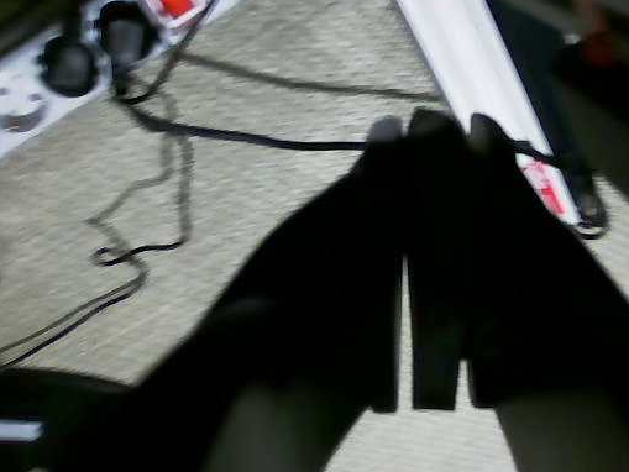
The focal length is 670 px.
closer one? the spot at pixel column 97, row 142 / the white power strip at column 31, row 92 the white power strip at column 31, row 92
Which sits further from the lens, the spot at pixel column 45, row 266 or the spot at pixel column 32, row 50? the spot at pixel column 45, row 266
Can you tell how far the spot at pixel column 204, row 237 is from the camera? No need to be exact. 0.60 m
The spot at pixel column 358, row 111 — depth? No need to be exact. 0.56 m
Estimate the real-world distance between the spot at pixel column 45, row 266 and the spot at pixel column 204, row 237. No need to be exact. 0.13 m
